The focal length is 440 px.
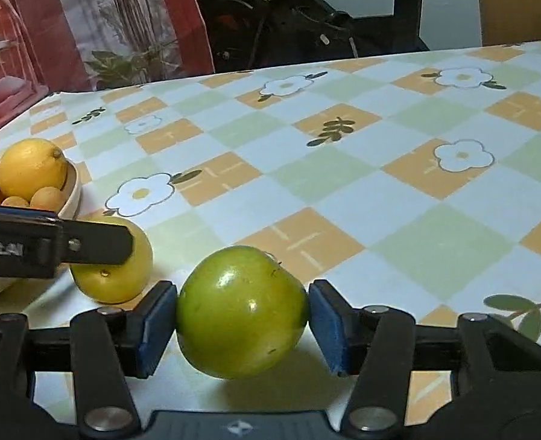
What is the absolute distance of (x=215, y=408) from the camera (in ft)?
0.57

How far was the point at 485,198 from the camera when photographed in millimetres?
237

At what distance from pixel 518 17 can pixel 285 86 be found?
35.1cm

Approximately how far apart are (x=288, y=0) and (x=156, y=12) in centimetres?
36.0

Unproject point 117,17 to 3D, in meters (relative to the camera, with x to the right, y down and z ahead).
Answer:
(-0.390, -0.515, 1.023)

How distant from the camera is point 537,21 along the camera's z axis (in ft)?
1.57

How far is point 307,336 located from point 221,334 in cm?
7.7

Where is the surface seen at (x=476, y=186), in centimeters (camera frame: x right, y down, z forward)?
(12.3, -1.7, 24.7)

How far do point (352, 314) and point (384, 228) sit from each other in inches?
5.55

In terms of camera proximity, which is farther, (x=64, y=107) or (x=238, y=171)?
(x=64, y=107)

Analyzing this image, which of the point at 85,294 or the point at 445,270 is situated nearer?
the point at 445,270

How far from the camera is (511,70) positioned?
368mm

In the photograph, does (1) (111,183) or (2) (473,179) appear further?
(1) (111,183)

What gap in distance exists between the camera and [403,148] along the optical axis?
0.985ft

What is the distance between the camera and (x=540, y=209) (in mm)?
218

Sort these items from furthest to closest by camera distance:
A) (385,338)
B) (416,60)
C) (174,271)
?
(416,60) → (174,271) → (385,338)

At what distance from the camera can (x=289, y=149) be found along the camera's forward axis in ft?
1.10

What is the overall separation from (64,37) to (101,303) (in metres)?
0.95

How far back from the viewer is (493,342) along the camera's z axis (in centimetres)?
8.4

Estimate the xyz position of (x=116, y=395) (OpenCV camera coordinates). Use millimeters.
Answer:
(-24, 28, 64)

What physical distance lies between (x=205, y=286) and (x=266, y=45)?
121.9 centimetres

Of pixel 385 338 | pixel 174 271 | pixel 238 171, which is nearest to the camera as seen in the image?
pixel 385 338

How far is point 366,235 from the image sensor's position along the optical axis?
0.24 metres
